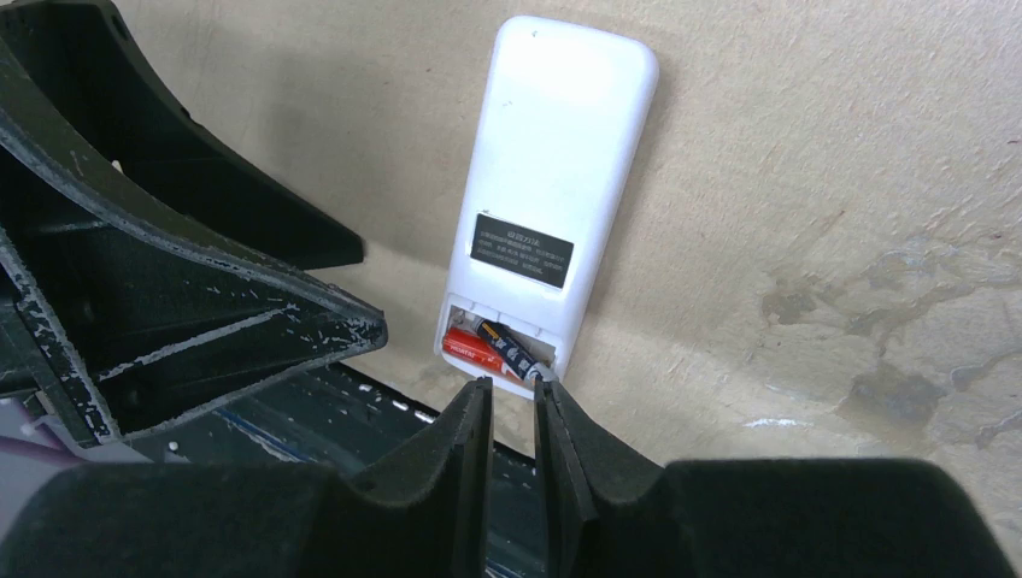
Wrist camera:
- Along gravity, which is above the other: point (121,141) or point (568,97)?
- Point (121,141)
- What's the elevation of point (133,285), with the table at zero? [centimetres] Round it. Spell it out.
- Ten centimetres
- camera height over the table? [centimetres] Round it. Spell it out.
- Nineteen centimetres
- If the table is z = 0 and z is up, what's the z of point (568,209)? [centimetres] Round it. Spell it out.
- Two centimetres
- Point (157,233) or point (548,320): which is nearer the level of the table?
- Point (548,320)
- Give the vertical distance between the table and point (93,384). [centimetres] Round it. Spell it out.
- Twelve centimetres
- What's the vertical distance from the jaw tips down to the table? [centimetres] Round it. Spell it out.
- Six centimetres
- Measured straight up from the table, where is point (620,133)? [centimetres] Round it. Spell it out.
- Two centimetres
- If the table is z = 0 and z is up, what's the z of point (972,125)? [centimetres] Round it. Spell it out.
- Zero centimetres
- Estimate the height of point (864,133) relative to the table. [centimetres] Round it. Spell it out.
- Zero centimetres
